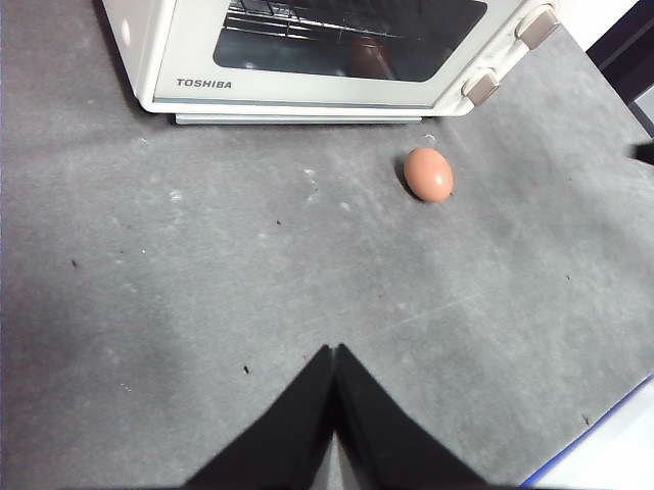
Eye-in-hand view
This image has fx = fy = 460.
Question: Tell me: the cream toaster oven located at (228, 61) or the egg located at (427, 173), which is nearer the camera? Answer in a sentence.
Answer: When the cream toaster oven located at (228, 61) and the egg located at (427, 173) are compared by distance to the camera, the closer is the cream toaster oven.

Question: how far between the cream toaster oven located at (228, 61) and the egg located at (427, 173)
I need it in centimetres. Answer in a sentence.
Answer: The Euclidean distance from the cream toaster oven located at (228, 61) to the egg located at (427, 173) measures 21.5 centimetres.

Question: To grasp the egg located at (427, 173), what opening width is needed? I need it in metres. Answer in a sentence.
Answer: In reality, the egg located at (427, 173) is 0.057 metres wide.

